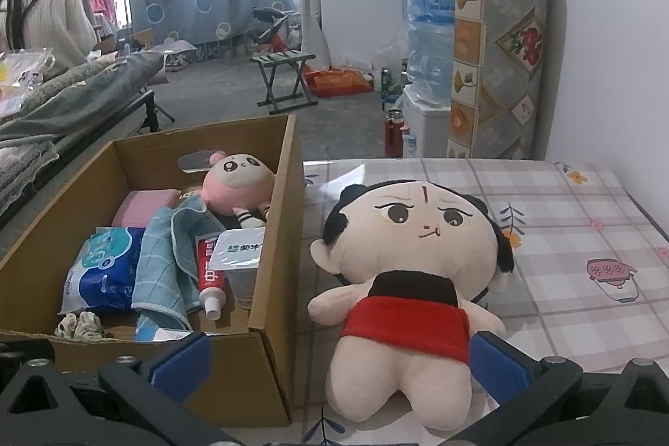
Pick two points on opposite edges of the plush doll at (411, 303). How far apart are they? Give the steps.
Actual size ≈ 12.2 cm
Opposite edges: (320, 294), (488, 311)
Apparent size = √((488 - 320)² + (311 - 294)²) = 169 px
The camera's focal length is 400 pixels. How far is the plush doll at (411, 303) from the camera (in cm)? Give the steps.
Depth = focal length · actual size / apparent size = 400 · 12.2 / 169 = 28.9 cm
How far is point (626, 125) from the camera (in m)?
0.52
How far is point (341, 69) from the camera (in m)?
2.36
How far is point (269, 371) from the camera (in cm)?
24.0
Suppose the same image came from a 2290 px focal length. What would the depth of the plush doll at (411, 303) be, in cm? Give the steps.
Depth = focal length · actual size / apparent size = 2290 · 12.2 / 169 = 165.3 cm
